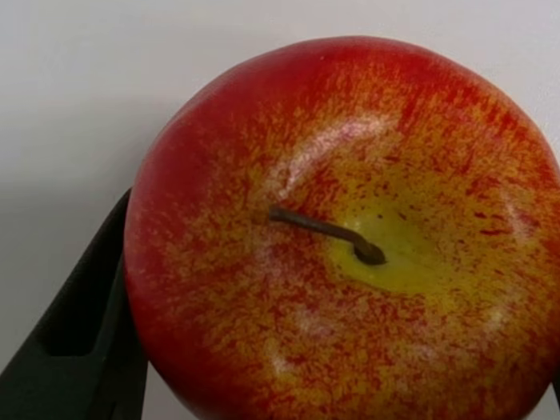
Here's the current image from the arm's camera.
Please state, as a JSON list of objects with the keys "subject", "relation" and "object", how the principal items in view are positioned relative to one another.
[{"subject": "apple", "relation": "next to", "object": "black gripper finger"}, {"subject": "stem", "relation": "on", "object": "apple"}]
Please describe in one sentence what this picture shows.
The picture shows a close view of a red and yellow apple with a brown stem, in front of a plain pale surface, with dark gripper parts visible at the edges.
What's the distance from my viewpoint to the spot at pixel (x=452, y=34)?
14.8 centimeters
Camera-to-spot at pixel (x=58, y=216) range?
14.8 centimeters
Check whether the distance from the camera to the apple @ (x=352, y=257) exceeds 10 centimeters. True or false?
false
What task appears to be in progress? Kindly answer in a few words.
Grasping or holding an apple.
